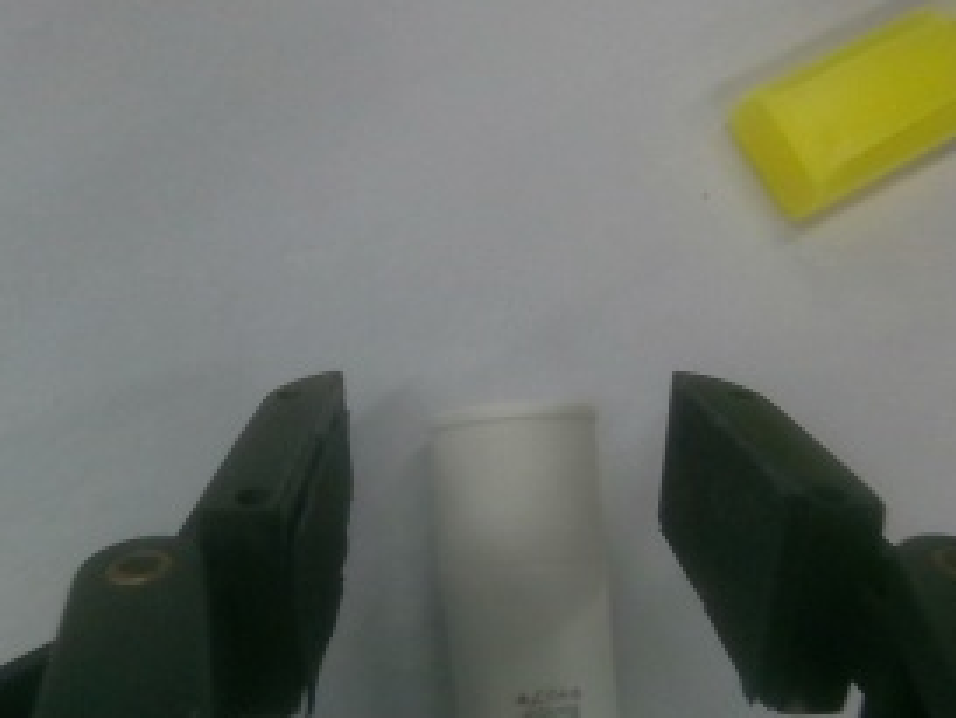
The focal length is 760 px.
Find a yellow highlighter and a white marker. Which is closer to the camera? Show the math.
Yellow highlighter: pixel (901, 99), depth ≈ 13.2 cm
White marker: pixel (520, 579), depth ≈ 9.8 cm
Depths: 9.8 < 13.2
Closer to the camera: white marker
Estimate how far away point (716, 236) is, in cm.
13.8
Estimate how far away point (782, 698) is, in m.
0.074
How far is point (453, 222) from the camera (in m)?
0.132
